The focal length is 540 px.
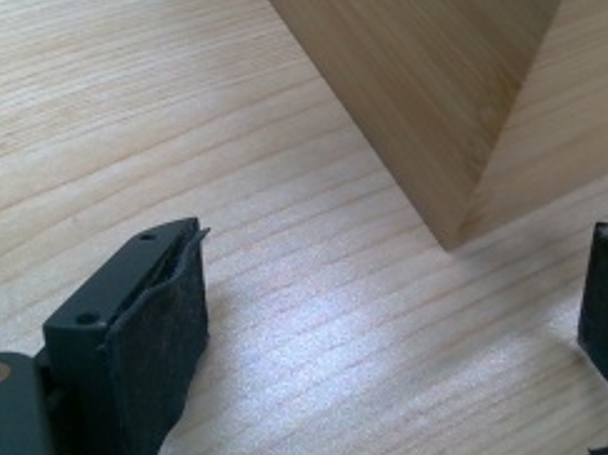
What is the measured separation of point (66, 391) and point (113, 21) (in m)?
0.115

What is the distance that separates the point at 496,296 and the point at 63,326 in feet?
0.261

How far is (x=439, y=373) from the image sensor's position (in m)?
0.099

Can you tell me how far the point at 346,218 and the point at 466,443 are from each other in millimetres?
51

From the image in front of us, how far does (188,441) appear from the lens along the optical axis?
9.4 centimetres

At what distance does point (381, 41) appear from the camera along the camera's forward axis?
103 millimetres

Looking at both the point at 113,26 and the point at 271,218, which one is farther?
the point at 113,26

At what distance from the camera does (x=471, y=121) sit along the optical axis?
3.35 inches

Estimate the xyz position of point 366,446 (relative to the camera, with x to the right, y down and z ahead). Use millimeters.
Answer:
(11, 38, 93)

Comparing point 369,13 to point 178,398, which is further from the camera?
point 369,13

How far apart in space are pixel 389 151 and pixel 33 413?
3.37 inches

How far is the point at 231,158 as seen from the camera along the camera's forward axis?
125mm

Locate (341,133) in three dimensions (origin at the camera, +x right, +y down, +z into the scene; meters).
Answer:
(0.009, -0.022, 0.128)

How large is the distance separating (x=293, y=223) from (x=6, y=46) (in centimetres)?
9.1

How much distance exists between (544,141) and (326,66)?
0.061 metres

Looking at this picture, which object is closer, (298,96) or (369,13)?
(369,13)

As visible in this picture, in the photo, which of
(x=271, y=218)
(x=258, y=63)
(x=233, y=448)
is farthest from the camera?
(x=258, y=63)

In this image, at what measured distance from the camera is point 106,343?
0.201 feet

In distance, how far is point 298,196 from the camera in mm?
120

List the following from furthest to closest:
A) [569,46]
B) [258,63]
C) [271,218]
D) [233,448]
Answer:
[258,63]
[271,218]
[233,448]
[569,46]

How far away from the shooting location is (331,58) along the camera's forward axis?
128 millimetres

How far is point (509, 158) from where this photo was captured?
8.8 centimetres

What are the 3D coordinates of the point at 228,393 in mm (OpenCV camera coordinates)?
(-13, 30, 98)
